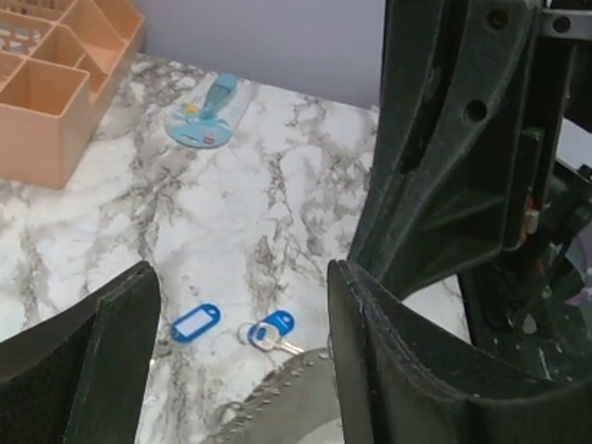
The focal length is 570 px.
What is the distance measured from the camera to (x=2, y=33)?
60.6cm

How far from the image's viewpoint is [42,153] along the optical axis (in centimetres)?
51.1

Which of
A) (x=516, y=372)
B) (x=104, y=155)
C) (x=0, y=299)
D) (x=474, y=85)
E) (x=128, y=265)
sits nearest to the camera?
(x=516, y=372)

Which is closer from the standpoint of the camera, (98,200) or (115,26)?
(98,200)

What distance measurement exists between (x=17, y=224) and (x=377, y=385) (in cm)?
48.9

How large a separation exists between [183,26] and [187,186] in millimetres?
295

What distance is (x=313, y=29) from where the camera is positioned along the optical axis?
764mm

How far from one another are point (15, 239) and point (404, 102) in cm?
40.5

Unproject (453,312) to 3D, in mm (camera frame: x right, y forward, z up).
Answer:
(153, 561, -88)

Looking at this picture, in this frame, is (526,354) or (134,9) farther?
(134,9)

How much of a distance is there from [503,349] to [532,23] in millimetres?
413

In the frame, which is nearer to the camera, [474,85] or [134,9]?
[474,85]

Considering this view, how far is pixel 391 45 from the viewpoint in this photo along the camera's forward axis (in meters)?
0.22

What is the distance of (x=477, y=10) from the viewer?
0.648ft

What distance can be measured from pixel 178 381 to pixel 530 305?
0.36 m

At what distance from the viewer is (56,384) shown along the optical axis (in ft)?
0.25

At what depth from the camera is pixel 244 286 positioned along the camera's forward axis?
51.8 cm

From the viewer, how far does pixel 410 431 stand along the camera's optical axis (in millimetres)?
68

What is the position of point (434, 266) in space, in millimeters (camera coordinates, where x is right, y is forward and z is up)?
(53, 219, -17)

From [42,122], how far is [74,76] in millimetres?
80

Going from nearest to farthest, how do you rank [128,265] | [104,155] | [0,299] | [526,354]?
[0,299] < [128,265] < [526,354] < [104,155]

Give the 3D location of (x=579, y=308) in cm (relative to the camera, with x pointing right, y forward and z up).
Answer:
(30.0, 61.0, -9.1)

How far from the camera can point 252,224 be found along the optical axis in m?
0.58
